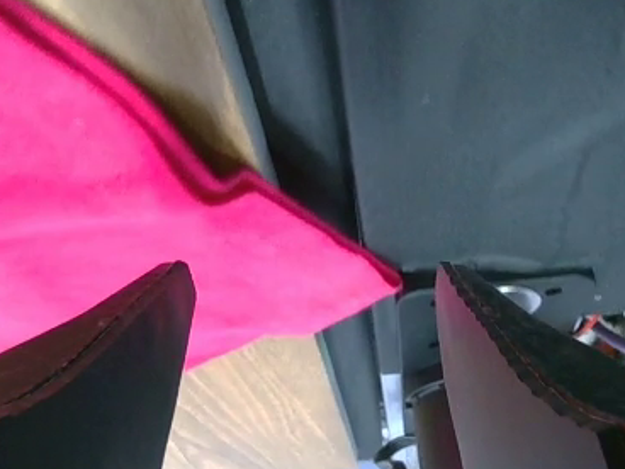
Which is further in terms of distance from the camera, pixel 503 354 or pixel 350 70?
pixel 350 70

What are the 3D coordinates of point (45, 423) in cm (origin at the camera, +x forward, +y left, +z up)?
(8.0, 3.1, -2.2)

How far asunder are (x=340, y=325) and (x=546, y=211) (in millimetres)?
104

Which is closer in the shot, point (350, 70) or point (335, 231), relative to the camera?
point (350, 70)

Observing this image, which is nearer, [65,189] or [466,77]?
[466,77]

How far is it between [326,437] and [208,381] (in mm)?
128

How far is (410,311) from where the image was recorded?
9.99 inches

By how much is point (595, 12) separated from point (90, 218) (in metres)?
0.139

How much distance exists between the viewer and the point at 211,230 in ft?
0.635

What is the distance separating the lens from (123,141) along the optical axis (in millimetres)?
156

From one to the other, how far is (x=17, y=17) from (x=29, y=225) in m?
0.078

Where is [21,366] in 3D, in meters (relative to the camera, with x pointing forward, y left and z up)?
(0.090, 0.039, -0.017)

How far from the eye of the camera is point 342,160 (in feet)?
0.597

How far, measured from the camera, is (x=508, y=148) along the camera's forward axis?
0.170m

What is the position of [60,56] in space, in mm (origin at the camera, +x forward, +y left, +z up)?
(136, 52, 36)

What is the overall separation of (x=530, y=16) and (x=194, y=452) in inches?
14.41

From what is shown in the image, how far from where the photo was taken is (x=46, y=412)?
8.0cm

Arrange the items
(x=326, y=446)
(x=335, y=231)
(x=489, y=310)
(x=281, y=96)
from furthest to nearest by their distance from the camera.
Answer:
(x=326, y=446) > (x=335, y=231) > (x=281, y=96) > (x=489, y=310)

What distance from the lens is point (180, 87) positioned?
0.148 m

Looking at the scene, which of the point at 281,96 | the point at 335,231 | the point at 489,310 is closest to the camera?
the point at 489,310

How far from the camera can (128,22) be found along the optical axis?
13.2 cm

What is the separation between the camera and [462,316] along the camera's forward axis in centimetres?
12.3

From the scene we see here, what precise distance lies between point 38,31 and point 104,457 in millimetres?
82
